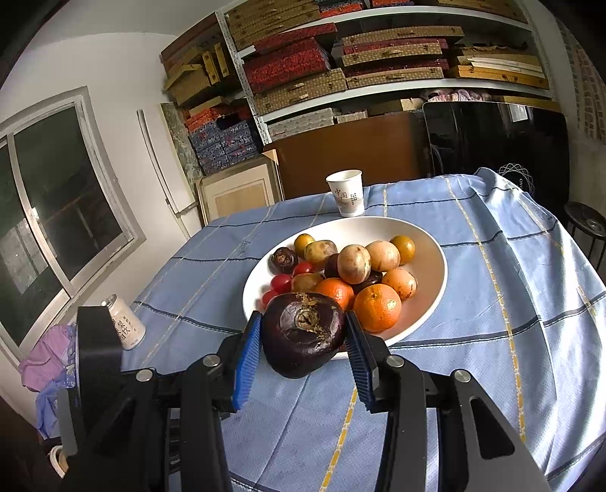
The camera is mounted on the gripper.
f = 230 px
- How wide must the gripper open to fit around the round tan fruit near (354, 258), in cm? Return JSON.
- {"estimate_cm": 3.4}
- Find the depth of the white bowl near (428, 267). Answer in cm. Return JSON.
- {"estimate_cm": 25.5}
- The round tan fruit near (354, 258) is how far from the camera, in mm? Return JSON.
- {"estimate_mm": 229}
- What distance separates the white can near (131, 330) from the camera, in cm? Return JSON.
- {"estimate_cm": 30.9}
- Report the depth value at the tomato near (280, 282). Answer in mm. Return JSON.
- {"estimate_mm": 298}
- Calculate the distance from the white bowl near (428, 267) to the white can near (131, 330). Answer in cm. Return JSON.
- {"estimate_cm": 46.9}
